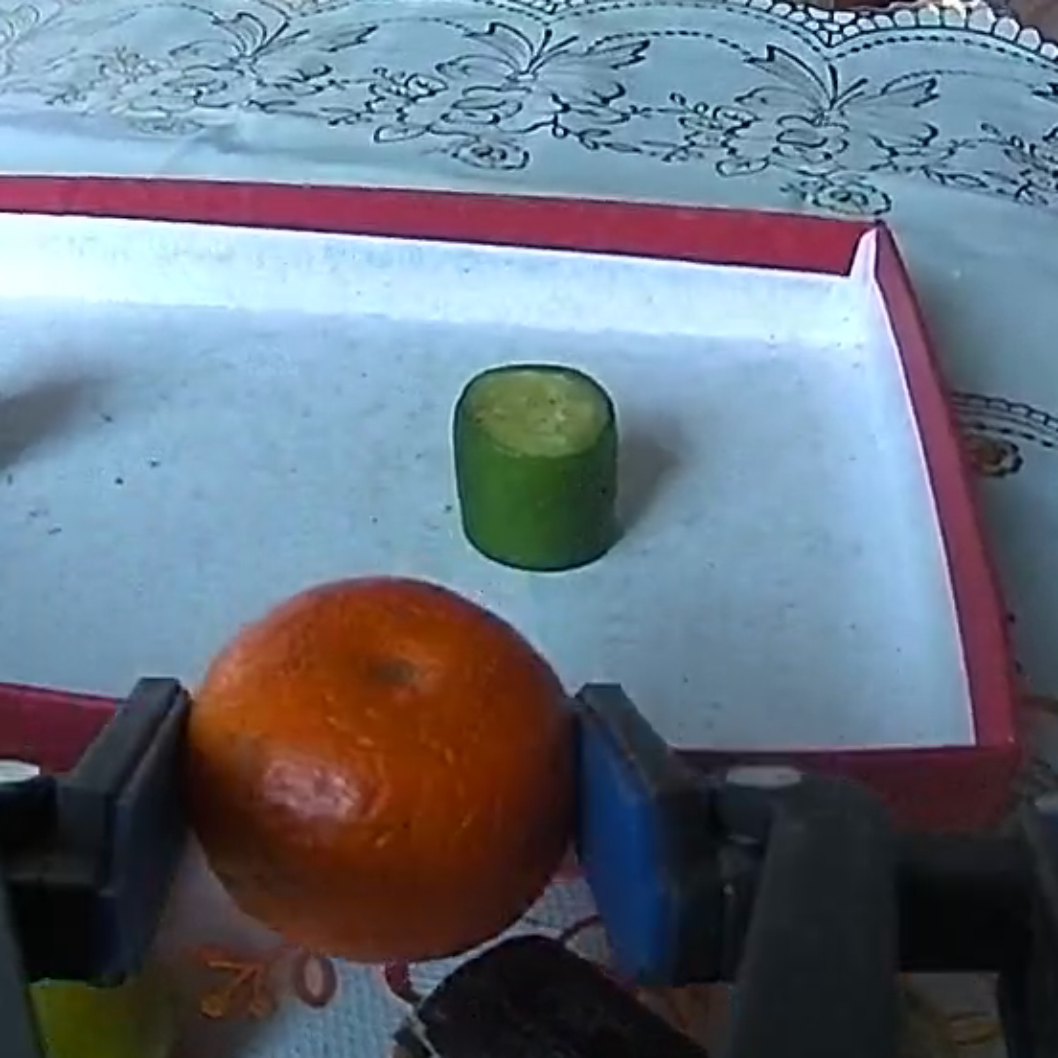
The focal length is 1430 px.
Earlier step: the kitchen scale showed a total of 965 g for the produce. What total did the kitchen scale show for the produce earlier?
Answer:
The kitchen scale showed 965 g.
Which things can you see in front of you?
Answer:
I can see an orange fruit, gripper jaws, a cut green cylindrical piece, a red and white box, a dark object and a patterned tablecloth.
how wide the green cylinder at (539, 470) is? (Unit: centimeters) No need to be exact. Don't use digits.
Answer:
three centimetres
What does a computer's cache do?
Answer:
A cache keeps frequently used data close at hand so it can be fetched more quickly.
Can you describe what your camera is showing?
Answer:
A gripper with blue pads holds an orange fruit near a shallow red-edged box with a white inside, where a cut green piece stands, all on a patterned tablecloth.
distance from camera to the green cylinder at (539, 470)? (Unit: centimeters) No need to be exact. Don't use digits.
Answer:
twenty-six centimetres
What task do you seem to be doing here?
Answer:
Moving an orange fruit with the gripper
